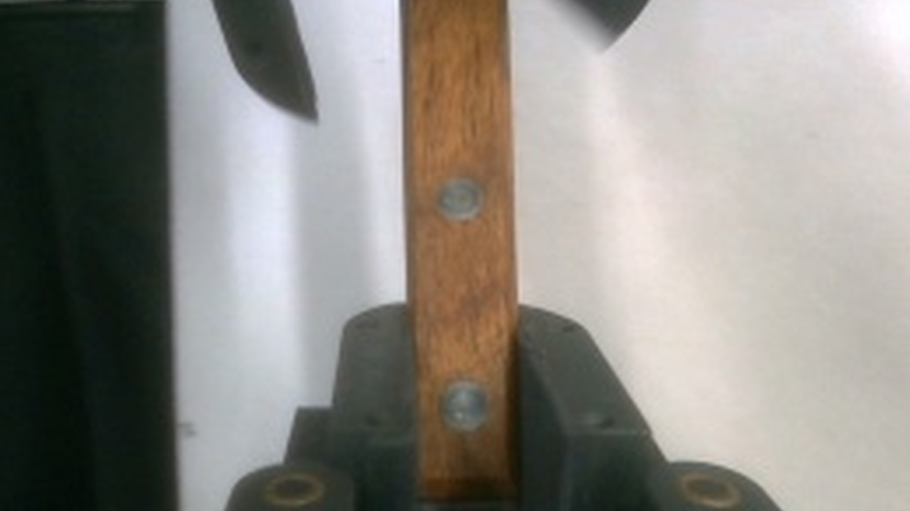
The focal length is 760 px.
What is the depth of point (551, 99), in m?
0.173
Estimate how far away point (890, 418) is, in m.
0.150
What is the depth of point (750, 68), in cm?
17.8
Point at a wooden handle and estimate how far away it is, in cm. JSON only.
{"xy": [456, 33], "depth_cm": 8.6}
